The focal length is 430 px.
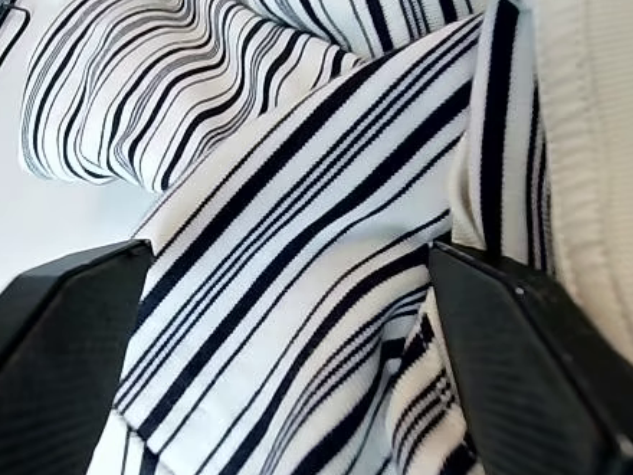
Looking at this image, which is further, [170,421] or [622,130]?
[170,421]

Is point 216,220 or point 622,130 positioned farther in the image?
point 216,220

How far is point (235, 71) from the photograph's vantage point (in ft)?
0.541

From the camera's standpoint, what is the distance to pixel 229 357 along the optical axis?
11.8 cm

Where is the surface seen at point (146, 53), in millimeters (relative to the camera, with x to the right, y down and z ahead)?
(-72, -78, 182)

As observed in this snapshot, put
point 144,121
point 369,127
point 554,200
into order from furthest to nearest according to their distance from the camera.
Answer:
point 144,121 → point 369,127 → point 554,200

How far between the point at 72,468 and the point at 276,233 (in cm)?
6.9

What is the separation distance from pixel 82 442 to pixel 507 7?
0.379ft

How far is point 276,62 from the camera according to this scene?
154mm

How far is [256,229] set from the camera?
4.79 inches

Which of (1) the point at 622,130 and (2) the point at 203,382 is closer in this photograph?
(1) the point at 622,130

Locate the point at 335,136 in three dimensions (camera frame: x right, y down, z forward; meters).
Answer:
(0.005, -0.028, 0.118)

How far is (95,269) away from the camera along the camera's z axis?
0.075m

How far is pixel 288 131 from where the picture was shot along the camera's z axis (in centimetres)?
12.3

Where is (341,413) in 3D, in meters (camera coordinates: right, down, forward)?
(0.005, 0.039, 0.096)

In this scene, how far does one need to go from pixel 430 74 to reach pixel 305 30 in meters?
0.063

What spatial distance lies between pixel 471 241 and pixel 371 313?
0.028 meters

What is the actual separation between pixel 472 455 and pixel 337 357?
3.4 centimetres

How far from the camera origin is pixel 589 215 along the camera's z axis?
0.244 ft

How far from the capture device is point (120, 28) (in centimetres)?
19.4

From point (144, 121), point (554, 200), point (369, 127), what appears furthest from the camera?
point (144, 121)

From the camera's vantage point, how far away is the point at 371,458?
3.66 inches

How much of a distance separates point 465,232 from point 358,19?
0.087 metres
